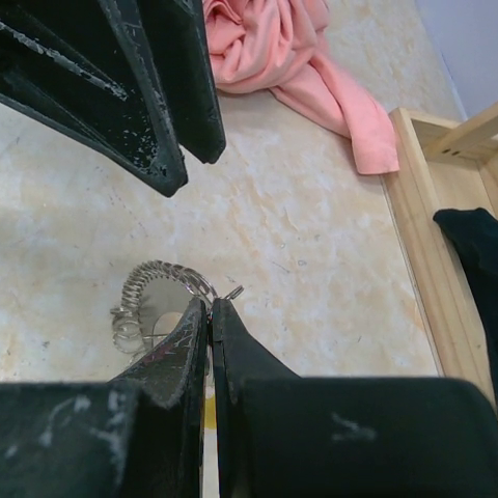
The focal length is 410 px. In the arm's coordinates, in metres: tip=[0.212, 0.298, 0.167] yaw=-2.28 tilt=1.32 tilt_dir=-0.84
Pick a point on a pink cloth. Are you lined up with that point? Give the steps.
Pink cloth: at (268, 44)
Where the gripper would land if lowered straight down: (106, 363)
Error right in the picture ≈ 0.091 m
Error up in the picture ≈ 0.278 m
Picture right, in the arm's axes = (cos(yaw), sin(yaw)) = (cos(-2.28), sin(-2.28)) = (-0.651, -0.759)
Picture up, in the arm's axes = (-sin(yaw), cos(yaw)) = (0.759, -0.651)
Move = error right × picture right + error up × picture up = 0.091 × (-0.651, -0.759) + 0.278 × (0.759, -0.651) = (0.152, -0.250) m
New position = tip + move = (0.212, 0.298) + (0.152, -0.250) = (0.364, 0.048) m
Length of the move = √(0.152² + (-0.250)²) = 0.293 m
Lined up (within 0.02 m)? 0.293 ≥ 0.02, so no
